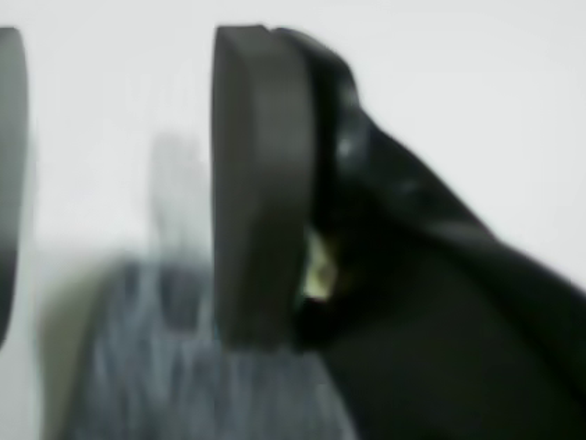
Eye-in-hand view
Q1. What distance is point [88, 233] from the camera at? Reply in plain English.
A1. Point [88, 233] is at a depth of 16.5 cm.

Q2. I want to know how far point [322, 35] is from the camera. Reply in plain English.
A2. The camera depth at point [322, 35] is 18.9 cm.

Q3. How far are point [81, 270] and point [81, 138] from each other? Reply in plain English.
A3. A straight line from point [81, 270] to point [81, 138] would be 3.4 cm long.

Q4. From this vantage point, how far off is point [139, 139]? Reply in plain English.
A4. Seen from the camera, point [139, 139] lies at a depth of 17.5 cm.

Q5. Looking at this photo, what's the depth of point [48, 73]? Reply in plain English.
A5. In this image, the depth of point [48, 73] is roughly 18.3 cm.

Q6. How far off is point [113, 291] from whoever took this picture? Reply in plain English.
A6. The distance between the lens and point [113, 291] is 16.0 cm.

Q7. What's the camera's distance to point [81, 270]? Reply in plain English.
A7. The distance from the camera to point [81, 270] is 16.2 cm.

